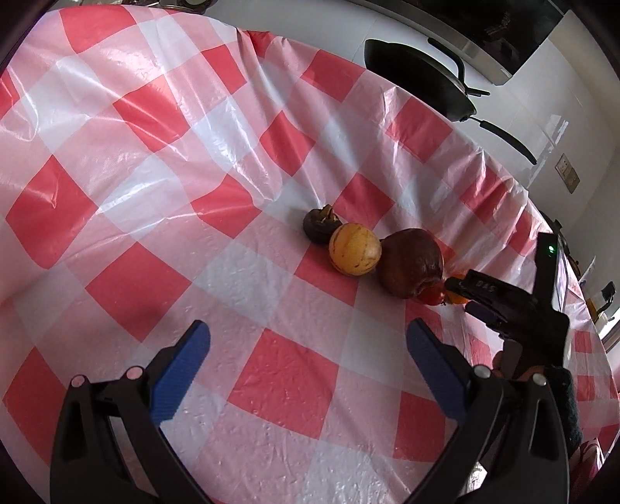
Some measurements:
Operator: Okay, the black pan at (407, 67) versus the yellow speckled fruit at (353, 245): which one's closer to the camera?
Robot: The yellow speckled fruit is closer to the camera.
